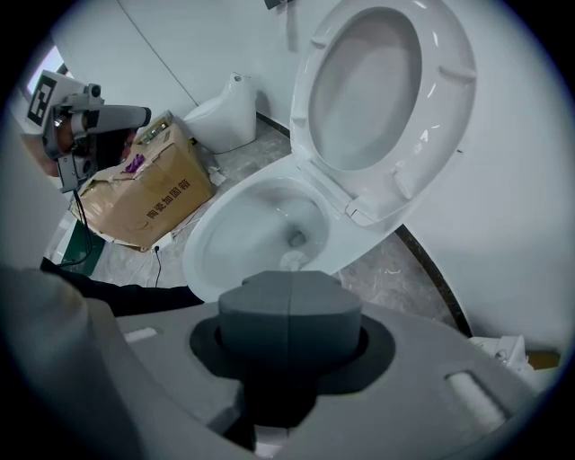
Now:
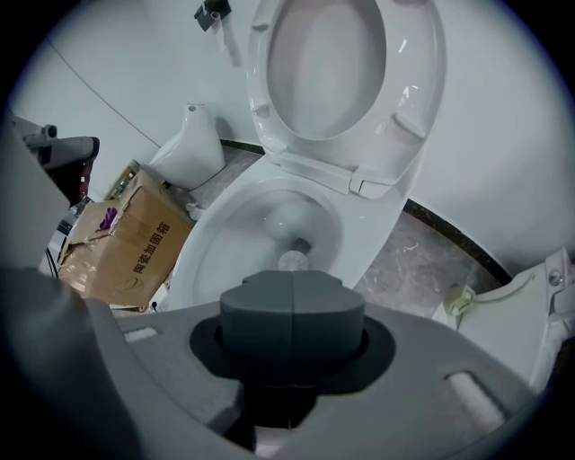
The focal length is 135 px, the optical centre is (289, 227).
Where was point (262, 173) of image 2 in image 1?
[284, 171]
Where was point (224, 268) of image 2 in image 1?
[232, 237]
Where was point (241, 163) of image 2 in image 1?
[270, 142]
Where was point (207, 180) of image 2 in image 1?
[233, 148]
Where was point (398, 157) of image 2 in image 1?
[387, 203]
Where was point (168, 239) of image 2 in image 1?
[186, 195]
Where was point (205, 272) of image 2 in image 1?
[217, 236]
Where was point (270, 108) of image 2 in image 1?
[306, 122]
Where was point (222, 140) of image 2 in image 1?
[258, 114]
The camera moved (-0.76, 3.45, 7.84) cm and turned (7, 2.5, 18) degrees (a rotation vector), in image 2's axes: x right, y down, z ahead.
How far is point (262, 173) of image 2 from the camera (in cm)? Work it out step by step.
Match in image 1: (284, 171)
Lens distortion: small
With the camera's turn undone = (284, 171) rotated by (-7, -2.5, -18) degrees = (265, 194)
Shift in y = 194 - 173 = 21 px
Pixels from centre = 194 - 227 = -33 px
Depth = (focal length * move down - pixels from centre * move ahead) / shift = (135 * 3.45 - (-33) * 7.84) / 21 = (465.75 - (-258.72)) / 21 = 724.47 / 21 = 34.5 cm
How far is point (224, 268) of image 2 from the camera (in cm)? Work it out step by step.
Match in image 1: (232, 237)
Lens distortion: too large to triangulate
Depth by eye ~ 33.8 cm
